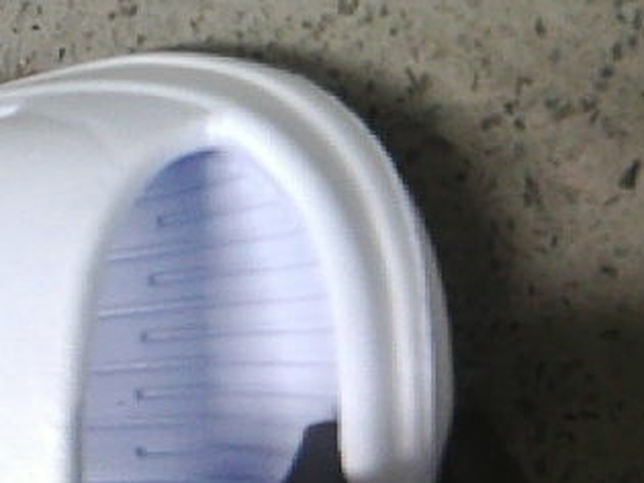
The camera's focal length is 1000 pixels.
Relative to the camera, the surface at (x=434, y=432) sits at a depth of 4.1 inches.
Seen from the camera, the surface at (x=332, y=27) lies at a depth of 5.9 inches.
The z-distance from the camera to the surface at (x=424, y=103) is 5.6 inches.
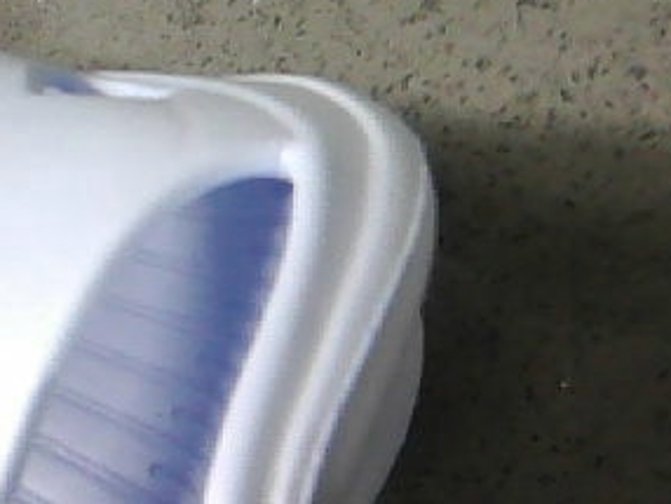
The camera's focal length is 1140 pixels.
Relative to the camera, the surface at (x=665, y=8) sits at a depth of 9.1 inches.
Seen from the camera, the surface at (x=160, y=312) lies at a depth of 5.2 inches.
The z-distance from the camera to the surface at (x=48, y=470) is 5.1 inches.
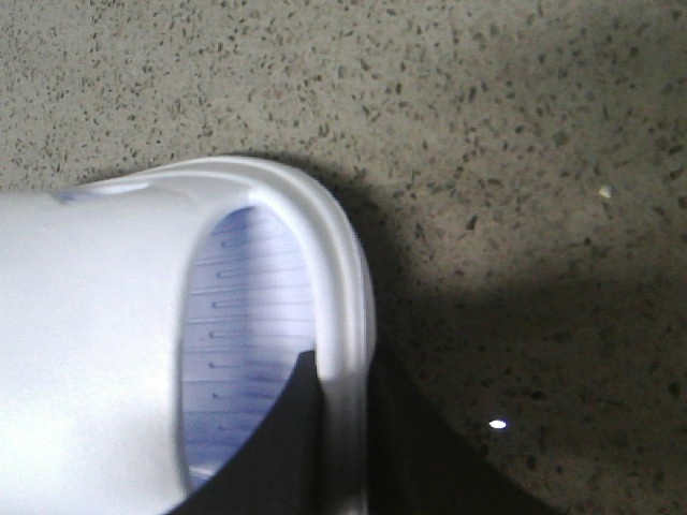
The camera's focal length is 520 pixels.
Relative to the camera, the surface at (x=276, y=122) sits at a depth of 6.2 inches.
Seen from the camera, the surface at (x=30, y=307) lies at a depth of 5.4 inches.
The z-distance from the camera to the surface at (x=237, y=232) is 5.5 inches.
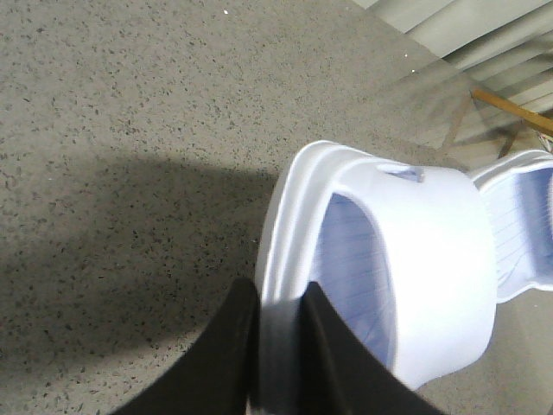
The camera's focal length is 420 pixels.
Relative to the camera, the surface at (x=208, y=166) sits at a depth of 11.9 inches.
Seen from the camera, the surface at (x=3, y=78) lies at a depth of 8.5 inches.
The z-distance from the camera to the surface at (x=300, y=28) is 18.1 inches.
